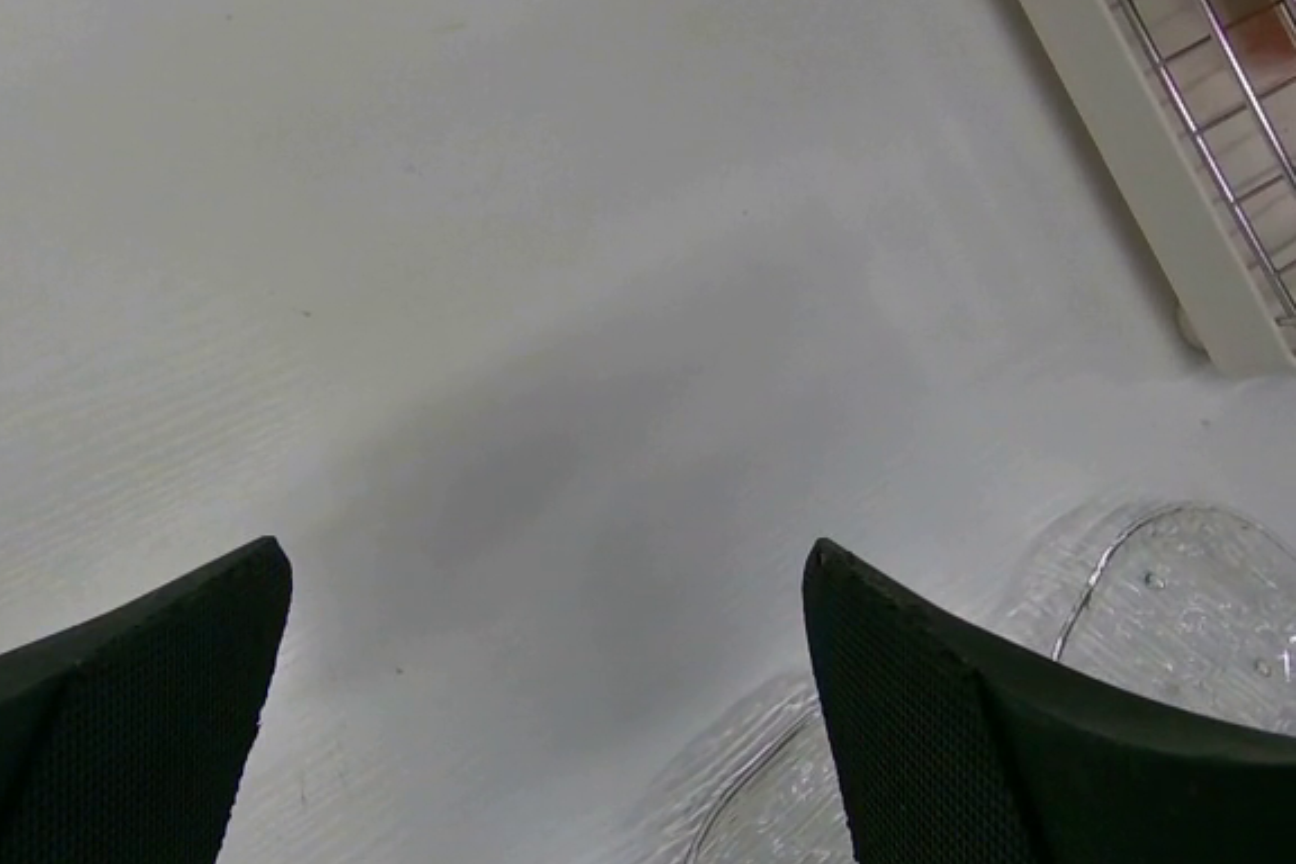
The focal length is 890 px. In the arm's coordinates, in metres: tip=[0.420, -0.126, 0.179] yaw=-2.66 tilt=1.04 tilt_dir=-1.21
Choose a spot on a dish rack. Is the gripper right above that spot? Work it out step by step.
Dish rack: pixel (1157, 7)
Going straight down, the gripper lands at: (465, 569)
Gap right in the picture: about 0.272 m
Gap up in the picture: about 0.228 m
Picture right, in the arm's axes = (cos(yaw), sin(yaw)) = (cos(-2.66), sin(-2.66)) = (-0.886, -0.463)
Picture up, in the arm's axes = (-sin(yaw), cos(yaw)) = (0.463, -0.886)
Move = gap right * picture right + gap up * picture up = 0.272 * (-0.886, -0.463) + 0.228 * (0.463, -0.886) = (-0.135, -0.328) m
Target = tip + move = (0.420, -0.126) + (-0.135, -0.328) = (0.285, -0.454) m
Distance to move = sqrt((-0.135)^2 + (-0.328)^2) = 0.355 m
Lined up (within 0.02 m)? 0.355 >= 0.02, so no
